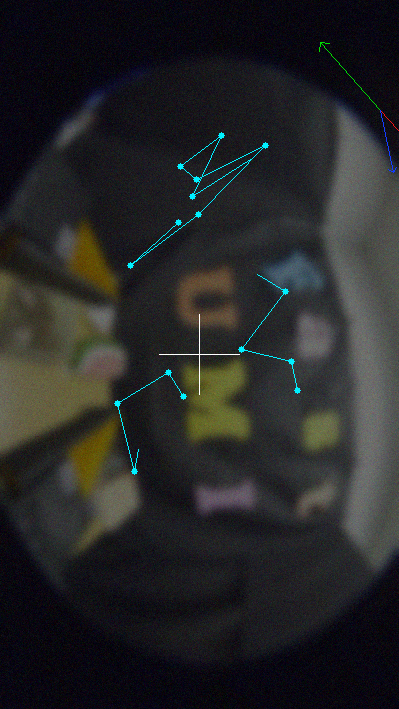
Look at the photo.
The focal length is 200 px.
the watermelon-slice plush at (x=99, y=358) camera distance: 600 mm
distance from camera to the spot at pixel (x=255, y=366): 875 mm
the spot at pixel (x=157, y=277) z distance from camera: 986 mm
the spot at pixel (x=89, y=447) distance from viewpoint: 93 mm
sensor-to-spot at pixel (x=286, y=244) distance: 957 mm
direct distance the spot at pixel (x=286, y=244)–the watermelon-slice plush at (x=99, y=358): 1212 mm
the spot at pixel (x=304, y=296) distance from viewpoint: 891 mm
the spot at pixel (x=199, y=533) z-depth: 731 mm
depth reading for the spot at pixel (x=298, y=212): 839 mm
